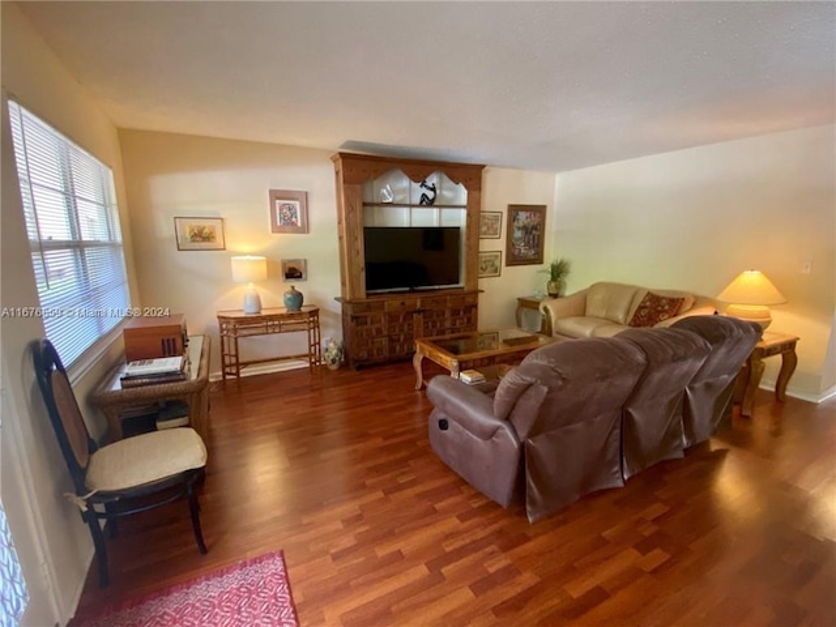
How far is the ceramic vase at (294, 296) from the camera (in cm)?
388.5
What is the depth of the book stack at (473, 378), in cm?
297.9
